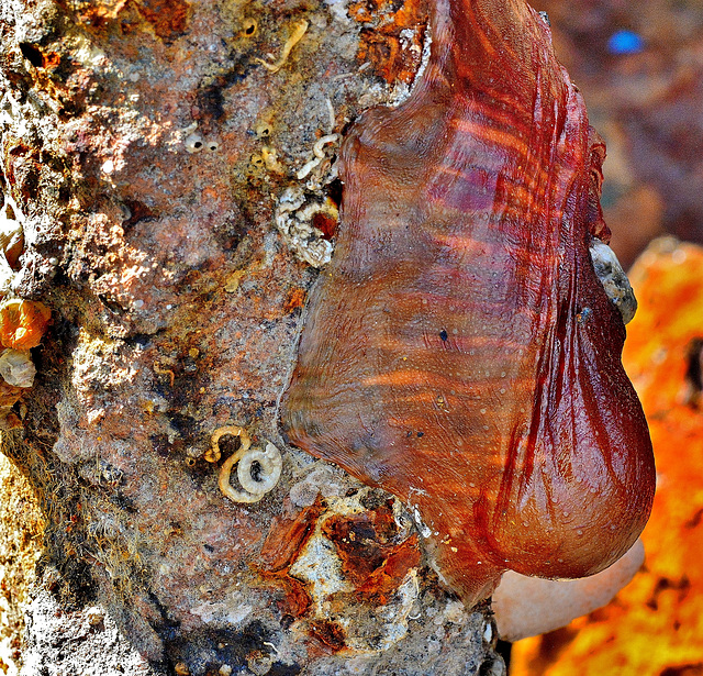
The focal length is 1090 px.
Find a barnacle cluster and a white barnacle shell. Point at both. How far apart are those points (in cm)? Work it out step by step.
Barnacle cluster: at (305, 224), depth ≈ 13.9 cm
White barnacle shell: at (613, 278), depth ≈ 15.6 cm
Difference in the image plane ≈ 4.4 cm
Depth difference = 15.6 - 13.9 = 1.7 cm
Straight-line distance = √(difference in the image plane² + depth difference²) = √(4.4² + 1.7²) = 4.7 cm
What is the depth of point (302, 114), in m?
0.14
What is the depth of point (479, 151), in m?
0.14
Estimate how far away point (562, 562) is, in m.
0.15
